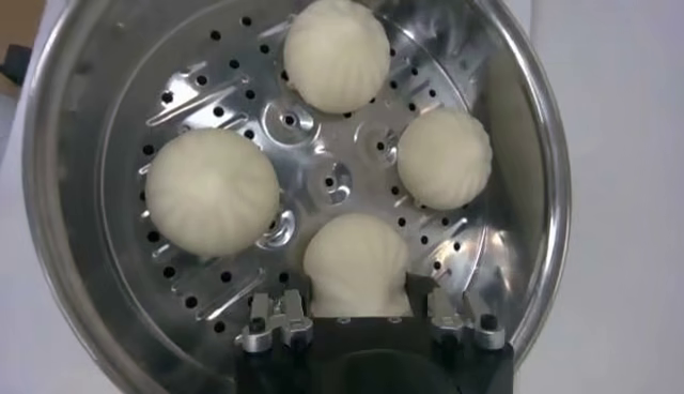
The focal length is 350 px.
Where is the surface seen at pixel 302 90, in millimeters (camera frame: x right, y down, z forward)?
(-29, -77, 241)

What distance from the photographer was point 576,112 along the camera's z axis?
18.25 inches

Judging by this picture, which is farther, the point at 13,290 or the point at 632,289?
the point at 632,289

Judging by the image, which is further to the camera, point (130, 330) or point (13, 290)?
point (13, 290)

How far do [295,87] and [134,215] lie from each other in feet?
0.432

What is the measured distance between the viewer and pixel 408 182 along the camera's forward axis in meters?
0.265

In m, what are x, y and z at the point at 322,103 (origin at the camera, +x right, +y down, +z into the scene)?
(-0.016, -0.069, 0.244)

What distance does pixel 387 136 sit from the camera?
27.5 centimetres

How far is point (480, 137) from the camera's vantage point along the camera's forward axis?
254mm

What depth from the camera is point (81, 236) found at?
0.170 meters

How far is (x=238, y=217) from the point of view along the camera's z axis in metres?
0.191

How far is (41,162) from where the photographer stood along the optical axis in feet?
0.458

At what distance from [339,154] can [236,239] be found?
0.102 metres

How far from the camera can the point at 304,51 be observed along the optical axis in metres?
0.225

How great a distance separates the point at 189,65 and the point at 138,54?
3.1 centimetres

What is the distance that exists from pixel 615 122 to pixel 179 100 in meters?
0.505

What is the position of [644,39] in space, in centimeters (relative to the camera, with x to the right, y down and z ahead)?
(40.7, -22.2, 47.3)

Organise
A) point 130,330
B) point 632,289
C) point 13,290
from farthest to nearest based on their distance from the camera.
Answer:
point 632,289
point 13,290
point 130,330

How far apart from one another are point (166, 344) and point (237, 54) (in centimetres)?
19.1

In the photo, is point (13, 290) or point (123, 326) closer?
point (123, 326)

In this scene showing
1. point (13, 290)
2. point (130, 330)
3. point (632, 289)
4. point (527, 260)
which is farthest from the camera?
point (632, 289)

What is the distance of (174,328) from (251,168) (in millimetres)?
105

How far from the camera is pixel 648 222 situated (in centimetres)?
45.5
